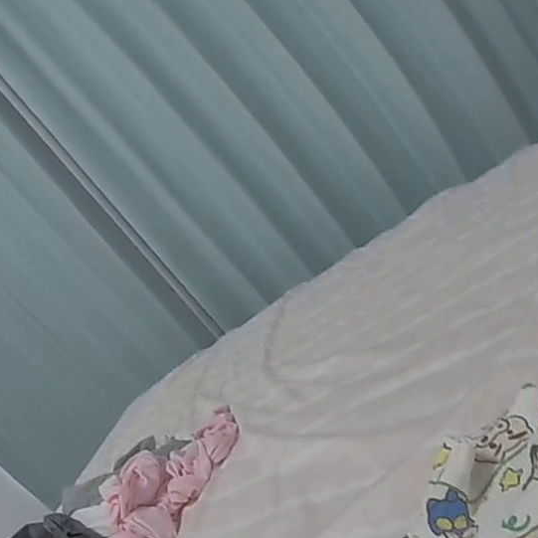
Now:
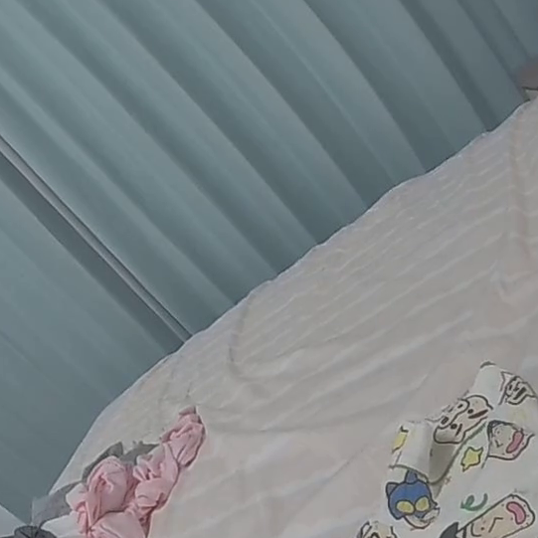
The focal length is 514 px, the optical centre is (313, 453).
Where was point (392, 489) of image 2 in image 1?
[432, 505]
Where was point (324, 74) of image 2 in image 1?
[370, 78]
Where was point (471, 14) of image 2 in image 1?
[519, 25]
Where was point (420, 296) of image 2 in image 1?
[461, 310]
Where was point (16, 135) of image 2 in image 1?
[59, 125]
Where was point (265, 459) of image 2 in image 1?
[300, 464]
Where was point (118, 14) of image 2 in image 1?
[166, 9]
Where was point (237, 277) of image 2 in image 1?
[272, 277]
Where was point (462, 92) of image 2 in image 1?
[507, 102]
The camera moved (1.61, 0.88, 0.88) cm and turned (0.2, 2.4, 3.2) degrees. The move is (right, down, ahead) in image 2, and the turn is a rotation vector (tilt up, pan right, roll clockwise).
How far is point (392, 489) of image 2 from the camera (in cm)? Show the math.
Same point in image 1: (432, 505)
Lens distortion: small
Corrected for the turn = (432, 505) rotated by (-0.2, -2.4, -3.2) degrees = (412, 500)
Disparity in x = 412 - 392 = 20 px
Pixels from centre = 412 - 313 = 99 px
Depth = (focal length · move right - pixels from centre · move ahead) / disparity = (514 · 1.61 - 99 · 0.88) / 20 = (827.54 - 87.12) / 20 = 740.42 / 20 = 37.0 cm
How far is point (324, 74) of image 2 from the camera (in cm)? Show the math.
Same point in image 1: (370, 78)
Lens distortion: too large to triangulate
Depth by eye ≈ 119.5 cm
